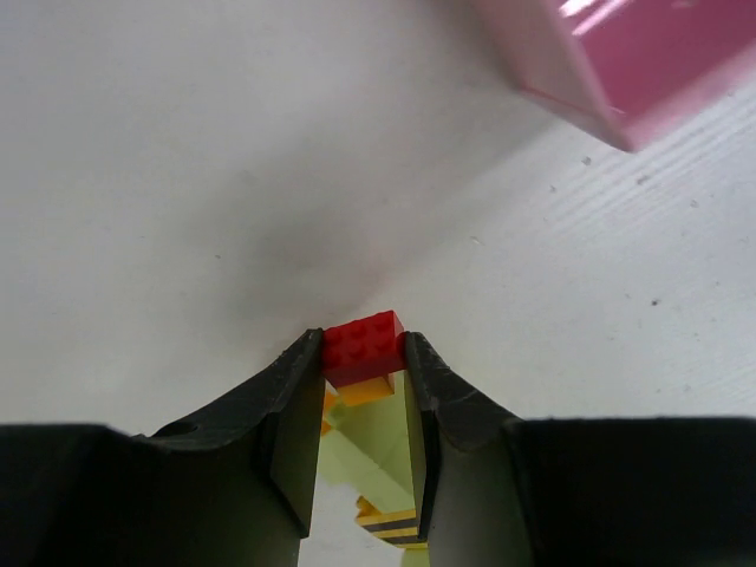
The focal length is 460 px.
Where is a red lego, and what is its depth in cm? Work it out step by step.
Location: (363, 349)
Edge pixels: (355, 322), (370, 378)
Apparent size = √((370 − 355)² + (378 − 322)²) = 58 px
True size ≈ 1.7 cm
Depth = focal length × true size ÷ apparent size = 460 × 1.7 ÷ 58 = 13.5 cm
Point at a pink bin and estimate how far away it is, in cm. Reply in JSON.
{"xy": [575, 46], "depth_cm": 7.2}
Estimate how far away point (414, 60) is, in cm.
13.7
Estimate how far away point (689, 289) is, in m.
0.17
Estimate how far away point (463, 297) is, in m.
0.17
